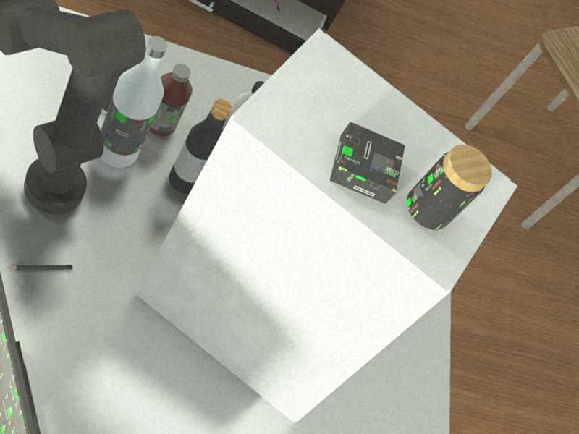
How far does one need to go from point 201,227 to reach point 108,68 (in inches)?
10.02

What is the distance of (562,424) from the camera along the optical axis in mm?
2708

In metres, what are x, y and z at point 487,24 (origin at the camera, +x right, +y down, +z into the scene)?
(0.708, -0.690, 3.433)

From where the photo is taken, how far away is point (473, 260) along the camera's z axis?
2.882 metres

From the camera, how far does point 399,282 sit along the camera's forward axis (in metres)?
1.191

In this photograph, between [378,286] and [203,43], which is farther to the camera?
[203,43]

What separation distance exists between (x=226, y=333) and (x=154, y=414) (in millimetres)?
167

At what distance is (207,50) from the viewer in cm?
290.7

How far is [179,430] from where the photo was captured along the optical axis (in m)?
1.497

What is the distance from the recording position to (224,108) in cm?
153.8

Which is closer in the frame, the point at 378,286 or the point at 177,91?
the point at 378,286

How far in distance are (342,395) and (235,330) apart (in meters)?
0.260

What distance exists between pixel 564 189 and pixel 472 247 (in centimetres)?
173.7

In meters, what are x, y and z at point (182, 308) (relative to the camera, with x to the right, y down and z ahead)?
(-0.171, 0.146, 1.530)

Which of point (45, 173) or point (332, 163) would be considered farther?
point (45, 173)

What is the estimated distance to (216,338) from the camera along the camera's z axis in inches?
60.38

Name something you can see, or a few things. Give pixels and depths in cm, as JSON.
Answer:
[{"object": "bottle", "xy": [133, 107], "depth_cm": 153.9}]

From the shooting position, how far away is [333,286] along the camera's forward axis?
4.170ft
